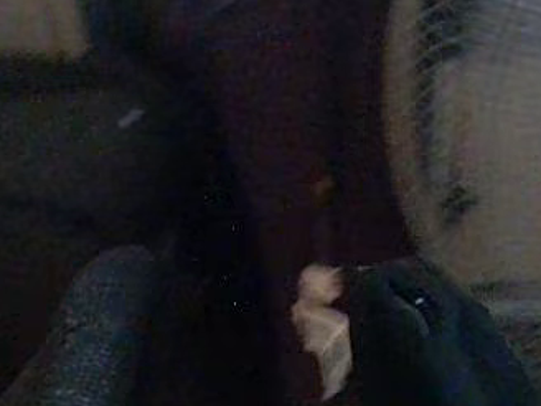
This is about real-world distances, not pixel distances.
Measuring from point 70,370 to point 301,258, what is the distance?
0.62 m

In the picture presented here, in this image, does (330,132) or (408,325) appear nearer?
(408,325)

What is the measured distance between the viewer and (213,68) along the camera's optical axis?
22.43 inches

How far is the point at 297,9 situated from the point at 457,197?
269mm

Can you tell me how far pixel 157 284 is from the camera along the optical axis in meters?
0.08

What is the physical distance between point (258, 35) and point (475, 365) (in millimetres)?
507

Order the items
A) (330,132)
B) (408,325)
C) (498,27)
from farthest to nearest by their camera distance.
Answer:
(330,132)
(498,27)
(408,325)

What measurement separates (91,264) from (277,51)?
1.617 ft

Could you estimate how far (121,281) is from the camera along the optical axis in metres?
0.08

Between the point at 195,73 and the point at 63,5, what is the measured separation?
0.12 meters

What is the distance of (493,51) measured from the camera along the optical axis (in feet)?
0.93

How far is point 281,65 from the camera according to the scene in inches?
22.09

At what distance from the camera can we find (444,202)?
33.0cm

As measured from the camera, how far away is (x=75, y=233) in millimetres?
403

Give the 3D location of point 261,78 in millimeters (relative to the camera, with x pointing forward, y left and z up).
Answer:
(568, 9, 103)

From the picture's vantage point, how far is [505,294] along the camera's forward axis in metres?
0.35

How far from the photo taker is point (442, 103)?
30.2 centimetres

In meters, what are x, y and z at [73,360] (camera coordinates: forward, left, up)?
(0.065, 0.020, -0.016)

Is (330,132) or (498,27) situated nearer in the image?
(498,27)

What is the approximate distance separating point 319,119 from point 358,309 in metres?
0.50

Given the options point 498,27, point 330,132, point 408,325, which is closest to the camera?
point 408,325

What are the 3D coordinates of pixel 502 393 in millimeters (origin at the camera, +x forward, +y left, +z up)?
(67, -22, -19)
